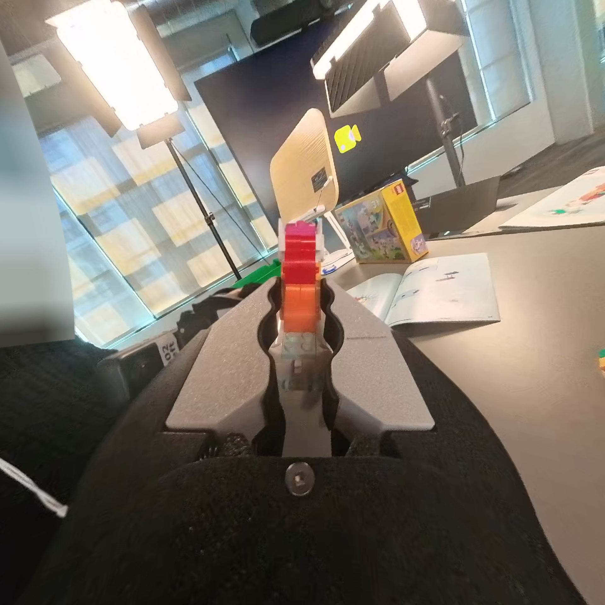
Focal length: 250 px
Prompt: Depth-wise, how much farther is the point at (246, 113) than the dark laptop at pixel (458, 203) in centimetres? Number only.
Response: 94.0

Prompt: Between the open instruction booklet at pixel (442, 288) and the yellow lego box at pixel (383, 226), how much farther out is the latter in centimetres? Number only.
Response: 16.2

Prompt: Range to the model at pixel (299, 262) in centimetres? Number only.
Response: 12.9

